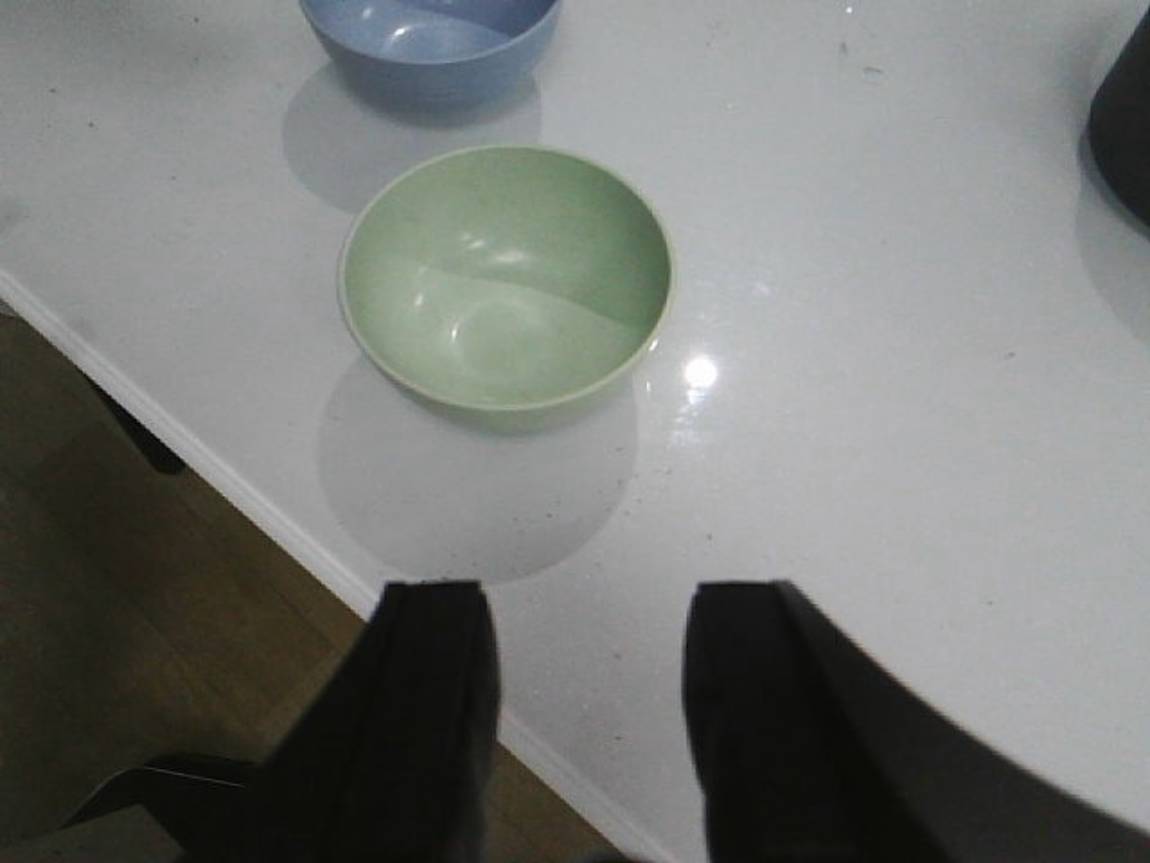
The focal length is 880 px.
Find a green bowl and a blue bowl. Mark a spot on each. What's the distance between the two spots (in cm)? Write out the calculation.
Green bowl: pixel (505, 274), depth ≈ 40.7 cm
Blue bowl: pixel (469, 40), depth ≈ 50.5 cm
Difference in the image plane ≈ 15.0 cm
Depth difference = 50.5 - 40.7 = 9.8 cm
Distance = sqrt(difference in the image plane^2 + depth difference^2) = sqrt(15.0^2 + 9.8^2) = 17.9 cm
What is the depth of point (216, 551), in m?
1.156
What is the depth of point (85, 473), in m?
1.206
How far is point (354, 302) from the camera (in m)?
0.346
